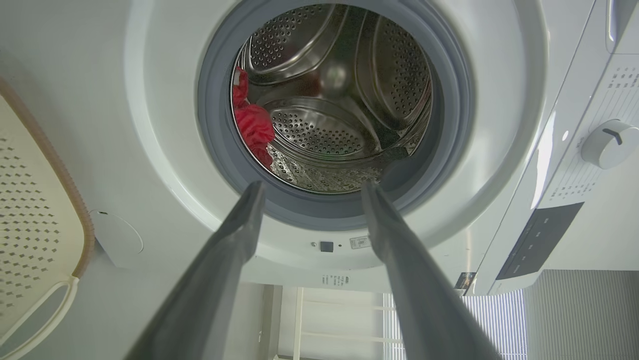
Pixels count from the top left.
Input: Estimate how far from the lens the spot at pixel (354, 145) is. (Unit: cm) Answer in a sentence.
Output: The depth of the spot at pixel (354, 145) is 77.5 cm.
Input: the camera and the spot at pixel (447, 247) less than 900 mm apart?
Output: yes
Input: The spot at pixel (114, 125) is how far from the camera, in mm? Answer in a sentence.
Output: The spot at pixel (114, 125) lies at roughly 329 mm from the camera.
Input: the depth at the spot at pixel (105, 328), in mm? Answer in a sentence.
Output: The range from the camera to the spot at pixel (105, 328) is 514 mm.
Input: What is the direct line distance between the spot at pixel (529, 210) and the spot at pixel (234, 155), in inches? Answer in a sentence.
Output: The vector from the spot at pixel (529, 210) to the spot at pixel (234, 155) has a length of 17.2 in.
